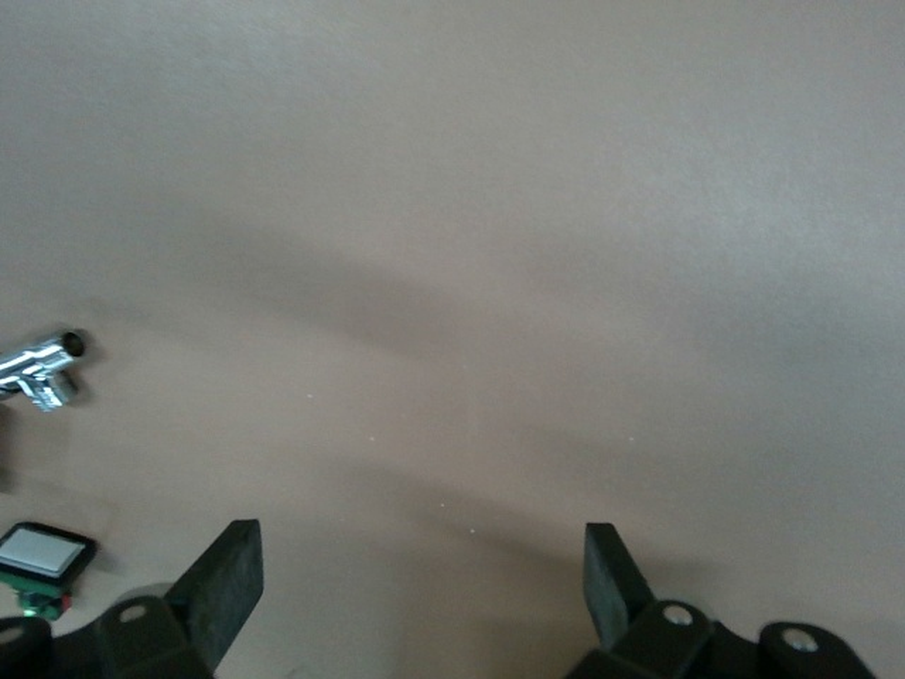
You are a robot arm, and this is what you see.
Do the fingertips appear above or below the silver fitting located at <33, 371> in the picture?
Below

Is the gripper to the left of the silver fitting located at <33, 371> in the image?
No

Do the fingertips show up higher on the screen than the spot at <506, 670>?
Yes

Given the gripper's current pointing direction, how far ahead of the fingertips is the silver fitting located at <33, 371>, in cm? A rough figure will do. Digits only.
13

